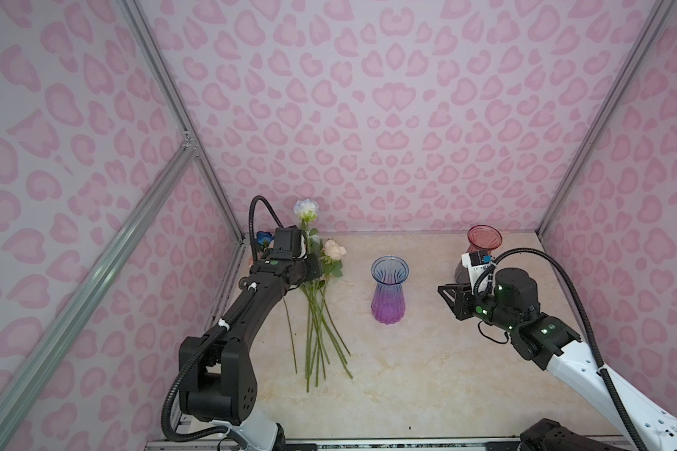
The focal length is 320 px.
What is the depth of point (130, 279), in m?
0.74
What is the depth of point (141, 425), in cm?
76.5
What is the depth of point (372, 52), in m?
0.81
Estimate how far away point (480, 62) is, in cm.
82.6
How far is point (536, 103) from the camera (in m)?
0.90
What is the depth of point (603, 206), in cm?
95.3
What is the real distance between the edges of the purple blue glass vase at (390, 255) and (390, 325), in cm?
23.9
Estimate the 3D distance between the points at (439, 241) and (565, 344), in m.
0.73
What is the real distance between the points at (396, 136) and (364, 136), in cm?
9.8
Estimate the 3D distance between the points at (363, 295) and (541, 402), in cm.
58.5
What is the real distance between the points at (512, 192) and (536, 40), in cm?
46.6
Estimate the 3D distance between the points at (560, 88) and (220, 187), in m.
1.08
